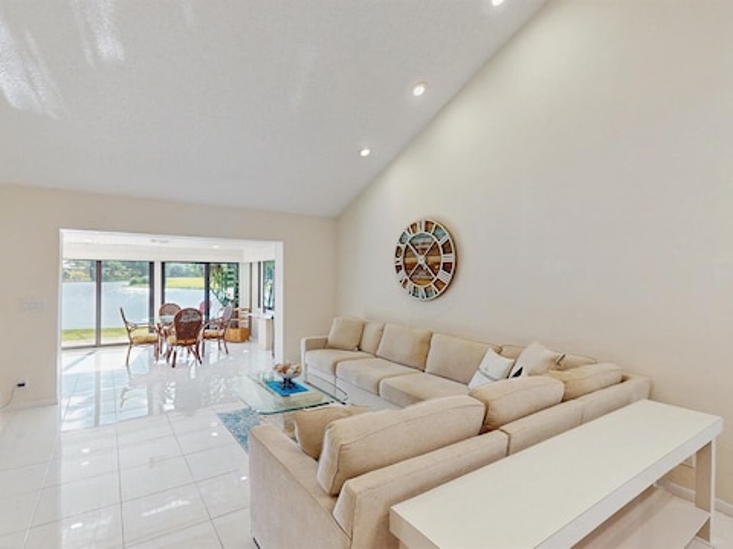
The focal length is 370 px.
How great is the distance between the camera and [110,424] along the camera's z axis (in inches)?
133

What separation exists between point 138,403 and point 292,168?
3349 millimetres

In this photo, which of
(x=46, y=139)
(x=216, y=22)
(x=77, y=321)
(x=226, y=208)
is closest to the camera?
(x=216, y=22)

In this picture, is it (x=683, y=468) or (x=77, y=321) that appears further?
(x=77, y=321)

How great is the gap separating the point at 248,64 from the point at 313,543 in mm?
3437

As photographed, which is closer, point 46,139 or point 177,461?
point 177,461

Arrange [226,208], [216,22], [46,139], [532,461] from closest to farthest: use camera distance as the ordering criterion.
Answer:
[532,461] < [216,22] < [46,139] < [226,208]

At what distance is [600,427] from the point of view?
2.04 metres

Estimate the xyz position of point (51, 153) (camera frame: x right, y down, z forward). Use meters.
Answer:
(-3.24, -1.24, 3.44)

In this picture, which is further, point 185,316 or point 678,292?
point 185,316

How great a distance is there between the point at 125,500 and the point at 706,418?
3.50m

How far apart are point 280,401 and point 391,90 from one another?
3269mm

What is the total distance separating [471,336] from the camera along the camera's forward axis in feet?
13.7

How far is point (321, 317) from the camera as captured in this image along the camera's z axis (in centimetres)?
612

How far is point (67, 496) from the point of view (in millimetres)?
2265

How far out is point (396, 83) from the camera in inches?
149

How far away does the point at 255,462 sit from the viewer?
1897mm

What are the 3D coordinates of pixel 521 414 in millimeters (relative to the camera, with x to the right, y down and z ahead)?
(774, 713, 1970)

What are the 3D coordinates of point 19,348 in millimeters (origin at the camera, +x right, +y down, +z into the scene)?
(-3890, 828, 3718)

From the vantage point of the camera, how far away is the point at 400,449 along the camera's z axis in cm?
148

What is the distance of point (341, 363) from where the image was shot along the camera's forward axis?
437 centimetres

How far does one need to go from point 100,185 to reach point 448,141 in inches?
163

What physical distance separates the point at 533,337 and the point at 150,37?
4142 millimetres
